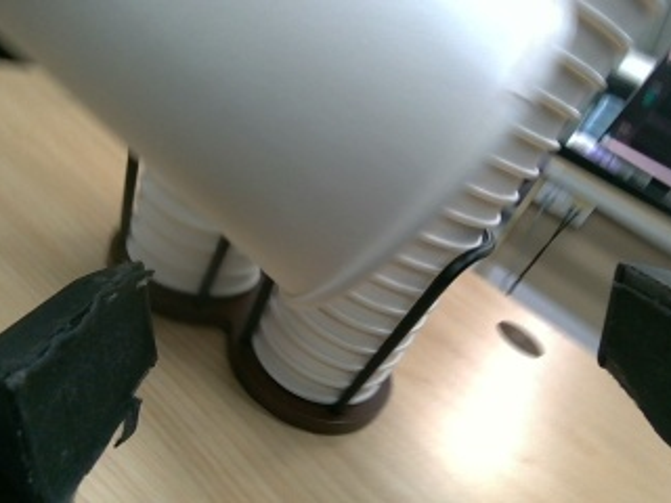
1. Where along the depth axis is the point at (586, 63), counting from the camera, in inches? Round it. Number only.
6
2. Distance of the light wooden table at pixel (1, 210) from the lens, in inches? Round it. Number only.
11
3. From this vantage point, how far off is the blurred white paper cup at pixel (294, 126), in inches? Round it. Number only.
3
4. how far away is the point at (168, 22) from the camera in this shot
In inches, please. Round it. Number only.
3
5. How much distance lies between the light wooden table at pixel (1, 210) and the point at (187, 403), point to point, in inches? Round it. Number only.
7
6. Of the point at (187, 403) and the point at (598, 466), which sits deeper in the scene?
point at (598, 466)
